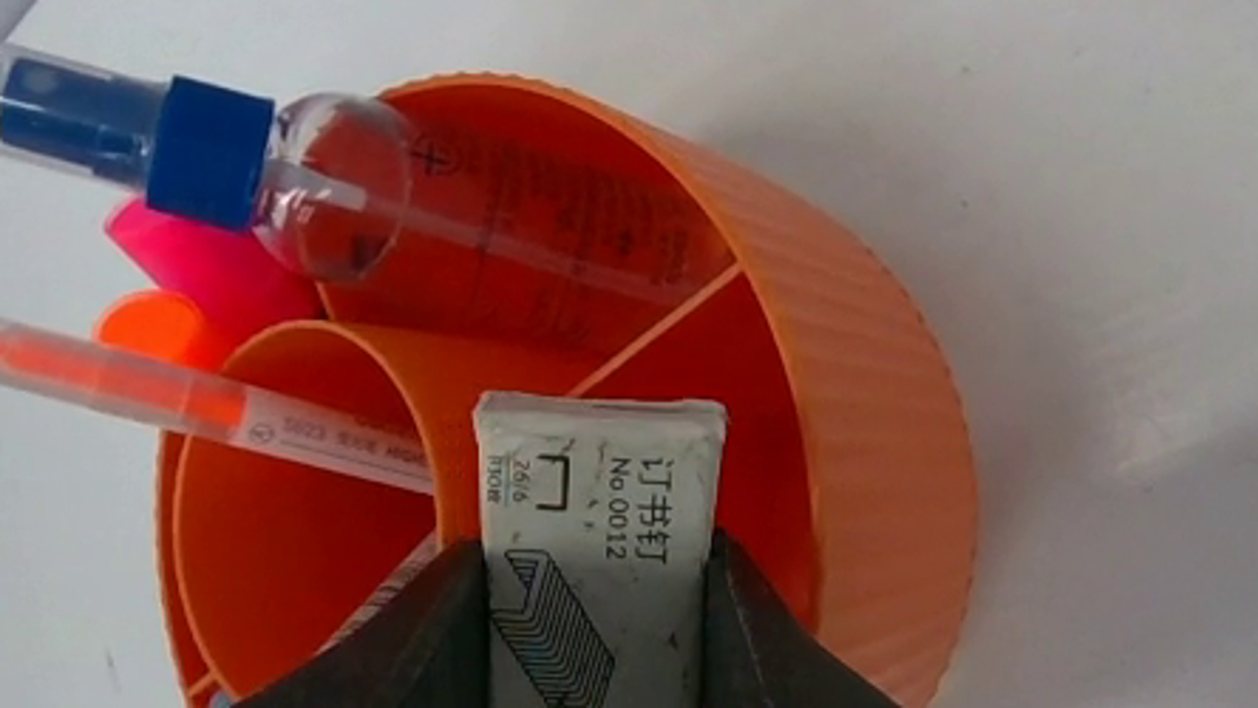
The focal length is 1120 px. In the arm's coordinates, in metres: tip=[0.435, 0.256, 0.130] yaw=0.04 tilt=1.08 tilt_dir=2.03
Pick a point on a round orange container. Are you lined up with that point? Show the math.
Round orange container: pixel (851, 499)
Where the gripper would land if lowered straight down: (596, 570)
Offset right in the image ≈ 0.025 m
Offset up in the image ≈ 0.009 m
Image right, in the arm's axes = (cos(yaw), sin(yaw)) = (cos(0.04), sin(0.04)) = (0.999, 0.040)
Image up, in the arm's axes = (-sin(yaw), cos(yaw)) = (-0.040, 0.999)
Move = offset right × image right + offset up × image up = 0.025 × (0.999, 0.040) + 0.009 × (-0.040, 0.999) = (0.025, 0.010) m
Goal = tip + move = (0.435, 0.256) + (0.025, 0.010) = (0.460, 0.266) m
Length of the move = √(0.025² + 0.010²) = 0.027 m
Lined up (within 0.02 m)? 0.027 ≥ 0.02, so no
